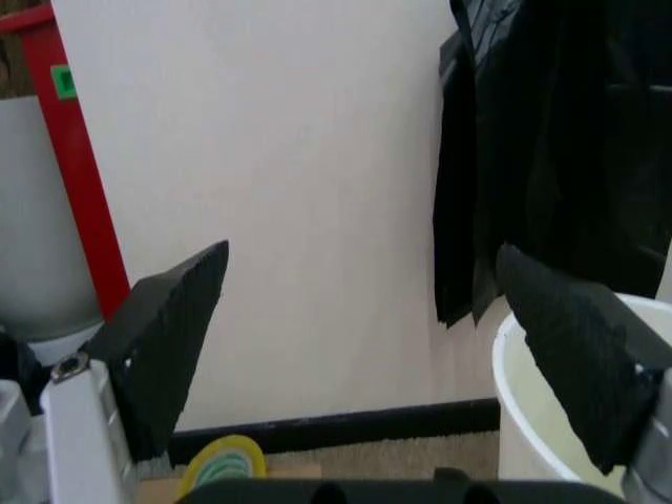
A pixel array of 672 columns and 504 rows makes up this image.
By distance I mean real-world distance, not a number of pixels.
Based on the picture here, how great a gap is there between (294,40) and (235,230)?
0.21m

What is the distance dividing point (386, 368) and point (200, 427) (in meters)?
0.35

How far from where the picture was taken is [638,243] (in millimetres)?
440

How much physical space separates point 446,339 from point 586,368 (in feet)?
1.66

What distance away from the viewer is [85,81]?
1.423 ft

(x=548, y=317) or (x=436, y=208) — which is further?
(x=436, y=208)

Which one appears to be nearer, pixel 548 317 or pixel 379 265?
pixel 548 317

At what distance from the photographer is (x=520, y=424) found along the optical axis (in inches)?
11.07

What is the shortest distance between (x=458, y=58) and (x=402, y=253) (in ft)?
0.70

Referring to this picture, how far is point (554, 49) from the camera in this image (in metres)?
0.39

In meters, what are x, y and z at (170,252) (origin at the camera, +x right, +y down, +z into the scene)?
(-0.248, -0.003, 0.505)

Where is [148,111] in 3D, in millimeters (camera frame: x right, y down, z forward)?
(-248, -142, 445)

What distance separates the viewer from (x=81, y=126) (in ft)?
1.92

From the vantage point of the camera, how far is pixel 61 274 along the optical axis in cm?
72.5

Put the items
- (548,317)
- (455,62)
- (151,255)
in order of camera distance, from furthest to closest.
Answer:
(151,255)
(455,62)
(548,317)

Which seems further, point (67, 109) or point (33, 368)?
point (33, 368)

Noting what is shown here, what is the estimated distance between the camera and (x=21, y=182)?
651mm

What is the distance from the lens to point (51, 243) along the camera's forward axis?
0.70m

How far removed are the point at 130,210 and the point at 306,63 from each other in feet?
0.97

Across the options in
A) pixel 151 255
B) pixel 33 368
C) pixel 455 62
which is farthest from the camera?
pixel 33 368

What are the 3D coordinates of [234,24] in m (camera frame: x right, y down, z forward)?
(-0.125, -0.213, 0.415)

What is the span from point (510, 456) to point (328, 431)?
0.37 metres

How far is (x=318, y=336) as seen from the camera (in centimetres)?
55.5
